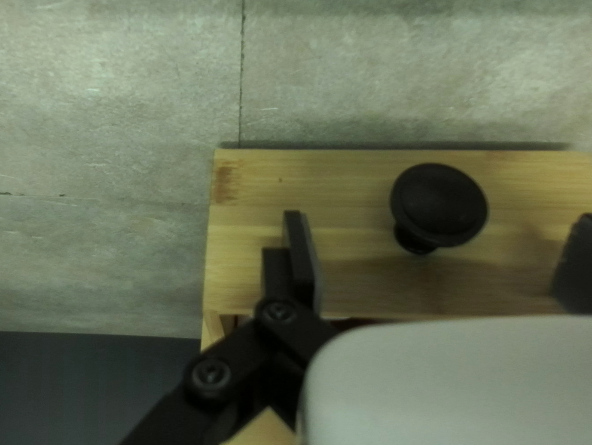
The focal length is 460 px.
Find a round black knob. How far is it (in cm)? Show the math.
Location: (438, 206)
Opposite edges: (393, 216), (483, 193)
Apparent size = √((483 - 393)² + (216 - 193)²) = 93 px
True size ≈ 3.2 cm
Distance from the camera = focal length · true size / apparent size = 460 · 3.2 / 93 = 15.8 cm
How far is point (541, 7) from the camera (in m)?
0.140
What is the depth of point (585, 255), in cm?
13.9
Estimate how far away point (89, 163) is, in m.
0.222
